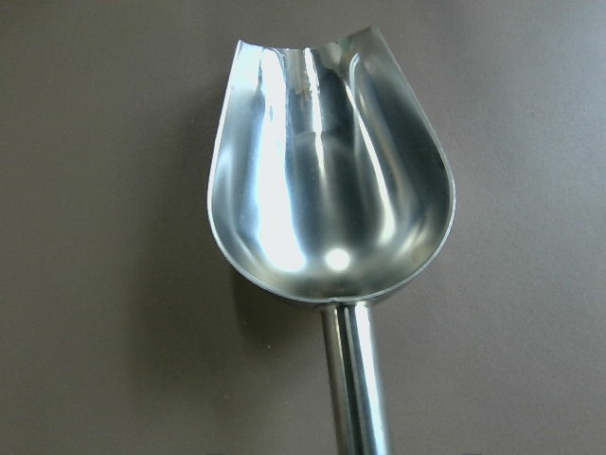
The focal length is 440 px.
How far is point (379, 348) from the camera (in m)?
0.197
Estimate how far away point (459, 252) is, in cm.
20.8
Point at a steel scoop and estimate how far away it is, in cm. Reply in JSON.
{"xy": [331, 184], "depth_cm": 18.0}
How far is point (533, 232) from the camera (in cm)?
21.0
